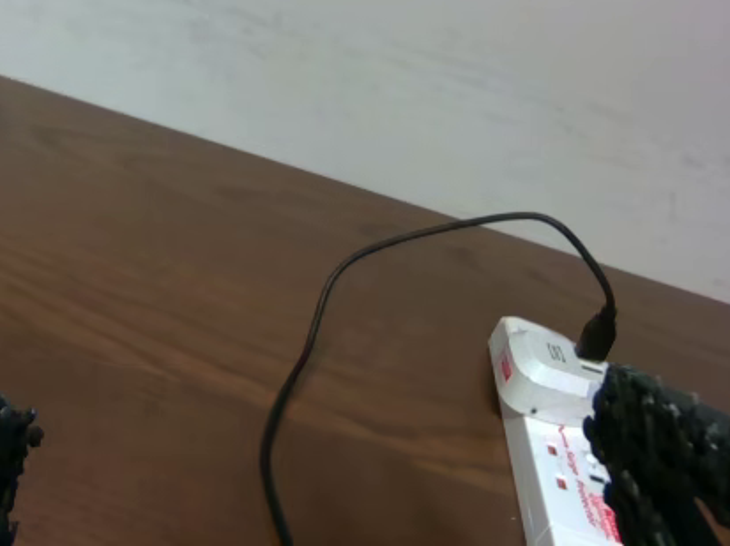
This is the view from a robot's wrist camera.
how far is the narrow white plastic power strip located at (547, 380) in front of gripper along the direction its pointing About 0.182 m.
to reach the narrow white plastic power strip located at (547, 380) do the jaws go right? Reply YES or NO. YES.
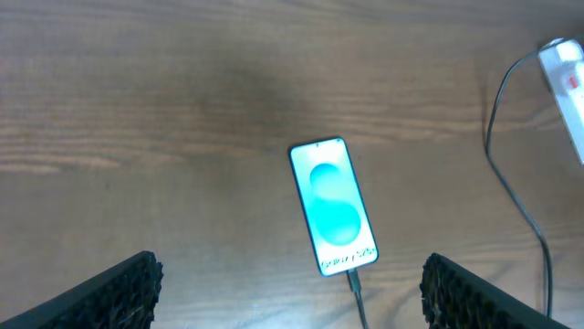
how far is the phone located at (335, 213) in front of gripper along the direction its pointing About 0.225 m.
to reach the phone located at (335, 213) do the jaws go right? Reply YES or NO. YES.
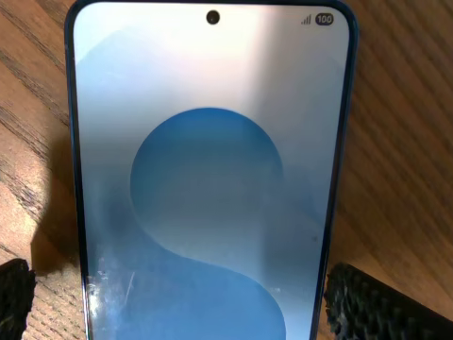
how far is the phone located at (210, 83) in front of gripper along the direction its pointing About 0.012 m.
